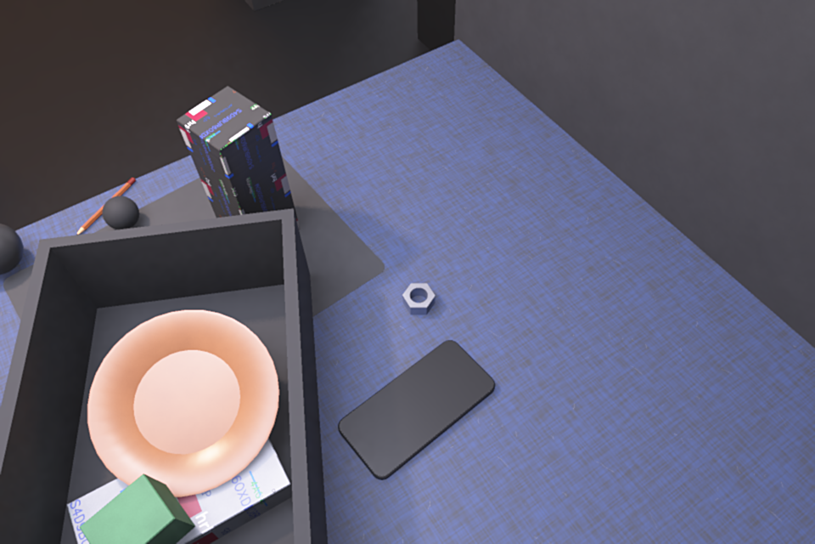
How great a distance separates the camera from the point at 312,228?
82.6cm

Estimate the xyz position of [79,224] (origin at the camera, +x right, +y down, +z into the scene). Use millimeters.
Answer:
(-420, -60, 839)

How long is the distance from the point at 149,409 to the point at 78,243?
18.7 centimetres

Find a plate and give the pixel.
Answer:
[183, 401]

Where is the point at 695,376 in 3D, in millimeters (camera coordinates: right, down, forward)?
(307, 111, 698)

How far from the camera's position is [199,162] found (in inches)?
27.73

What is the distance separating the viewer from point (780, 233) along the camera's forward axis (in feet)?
2.234

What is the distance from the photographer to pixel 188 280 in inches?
29.25

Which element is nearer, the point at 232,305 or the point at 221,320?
the point at 221,320

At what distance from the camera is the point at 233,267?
2.409ft

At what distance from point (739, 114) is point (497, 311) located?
0.320 meters

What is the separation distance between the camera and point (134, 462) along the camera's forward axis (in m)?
0.605

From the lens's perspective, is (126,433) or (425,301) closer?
(126,433)

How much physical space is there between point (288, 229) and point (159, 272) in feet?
0.544

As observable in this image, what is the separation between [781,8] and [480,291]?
15.69 inches

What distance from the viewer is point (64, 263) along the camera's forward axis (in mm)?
688

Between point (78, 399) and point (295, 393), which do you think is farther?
point (78, 399)

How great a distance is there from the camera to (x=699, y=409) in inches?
26.64
